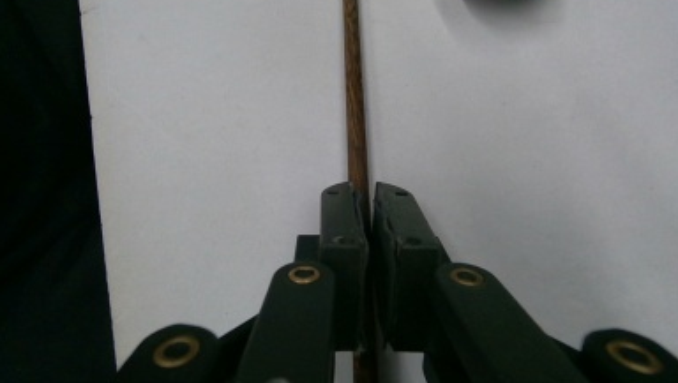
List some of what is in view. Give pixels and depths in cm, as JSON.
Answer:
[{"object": "thin rod", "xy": [354, 80], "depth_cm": 12.9}]

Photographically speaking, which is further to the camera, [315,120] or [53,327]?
[53,327]

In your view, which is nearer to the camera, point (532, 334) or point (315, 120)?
point (532, 334)

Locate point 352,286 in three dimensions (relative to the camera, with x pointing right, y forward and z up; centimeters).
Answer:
(0.2, 7.3, -1.8)

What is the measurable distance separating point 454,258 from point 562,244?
30 mm

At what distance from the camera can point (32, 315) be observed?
0.590ft

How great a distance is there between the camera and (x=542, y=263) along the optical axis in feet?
0.351

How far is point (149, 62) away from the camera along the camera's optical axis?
13.7 cm

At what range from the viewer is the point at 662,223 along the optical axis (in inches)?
4.30

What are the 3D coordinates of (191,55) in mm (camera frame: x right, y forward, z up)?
(-54, 137, 50)

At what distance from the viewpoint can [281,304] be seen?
2.39 inches

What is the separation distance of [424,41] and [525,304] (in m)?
0.090

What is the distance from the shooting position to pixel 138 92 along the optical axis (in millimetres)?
133

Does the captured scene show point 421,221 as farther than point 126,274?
No

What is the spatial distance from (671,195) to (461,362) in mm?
97

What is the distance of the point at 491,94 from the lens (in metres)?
0.125

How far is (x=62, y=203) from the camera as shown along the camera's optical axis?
21.0 cm
